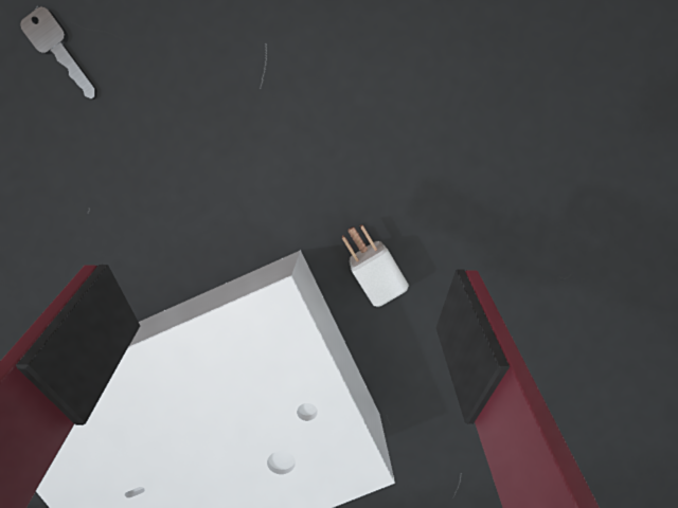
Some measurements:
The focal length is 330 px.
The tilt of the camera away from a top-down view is 13°.
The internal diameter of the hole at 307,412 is 1.1 cm.
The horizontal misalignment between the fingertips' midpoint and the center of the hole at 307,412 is 9.3 cm.
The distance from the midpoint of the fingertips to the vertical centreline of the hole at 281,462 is 12.6 cm.
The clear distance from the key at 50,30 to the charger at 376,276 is 16.5 cm.
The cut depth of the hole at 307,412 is 0.4 cm.
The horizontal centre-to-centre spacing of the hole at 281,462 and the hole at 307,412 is 3.6 cm.
